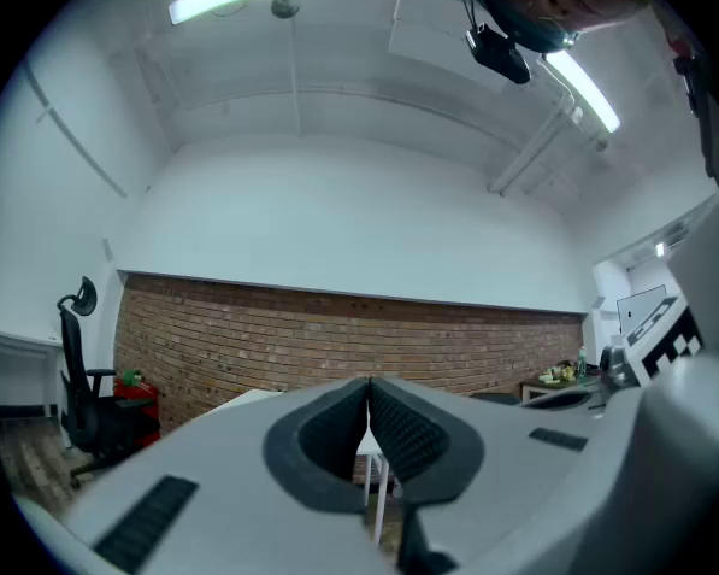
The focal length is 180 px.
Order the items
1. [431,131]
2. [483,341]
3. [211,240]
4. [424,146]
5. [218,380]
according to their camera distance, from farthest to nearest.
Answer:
[424,146] → [431,131] → [483,341] → [211,240] → [218,380]

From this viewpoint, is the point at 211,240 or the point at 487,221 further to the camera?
the point at 487,221

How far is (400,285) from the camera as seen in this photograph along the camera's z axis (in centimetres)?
116.0

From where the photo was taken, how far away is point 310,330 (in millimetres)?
1147

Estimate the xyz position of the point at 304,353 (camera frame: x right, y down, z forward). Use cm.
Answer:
(-35.5, 42.2, 109.8)

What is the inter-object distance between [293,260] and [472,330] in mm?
1422

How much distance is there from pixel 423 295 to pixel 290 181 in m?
1.355

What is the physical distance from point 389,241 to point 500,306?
1.030 meters

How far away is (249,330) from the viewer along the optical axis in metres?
1.096

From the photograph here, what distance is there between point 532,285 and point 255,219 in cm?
245.0

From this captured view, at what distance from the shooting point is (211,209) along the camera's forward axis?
46.12 inches

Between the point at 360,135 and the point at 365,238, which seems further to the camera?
the point at 360,135

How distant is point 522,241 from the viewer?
1.477 metres

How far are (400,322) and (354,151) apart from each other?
1614 mm

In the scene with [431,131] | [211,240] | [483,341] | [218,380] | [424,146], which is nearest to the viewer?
[218,380]

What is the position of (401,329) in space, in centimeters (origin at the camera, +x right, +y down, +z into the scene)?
(29.1, 29.2, 121.6)

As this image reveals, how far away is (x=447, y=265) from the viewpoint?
1.252m

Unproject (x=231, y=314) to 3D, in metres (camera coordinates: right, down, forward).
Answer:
(-0.885, 0.181, 1.112)

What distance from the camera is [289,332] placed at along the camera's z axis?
1128mm

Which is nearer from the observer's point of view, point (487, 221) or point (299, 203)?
point (299, 203)

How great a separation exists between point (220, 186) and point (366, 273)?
1477 millimetres

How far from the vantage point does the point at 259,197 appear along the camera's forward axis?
1244 millimetres

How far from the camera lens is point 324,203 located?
1.284m
